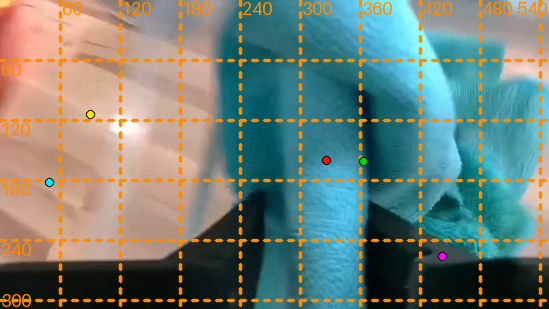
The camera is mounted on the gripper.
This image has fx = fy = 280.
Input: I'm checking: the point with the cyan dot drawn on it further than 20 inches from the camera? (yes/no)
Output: No
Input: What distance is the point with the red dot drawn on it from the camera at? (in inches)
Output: 3
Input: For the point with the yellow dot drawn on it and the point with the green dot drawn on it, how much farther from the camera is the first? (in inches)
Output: 7
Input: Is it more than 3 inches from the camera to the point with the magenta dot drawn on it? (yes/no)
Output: No
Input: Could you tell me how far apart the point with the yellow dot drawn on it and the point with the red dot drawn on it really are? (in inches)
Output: 11
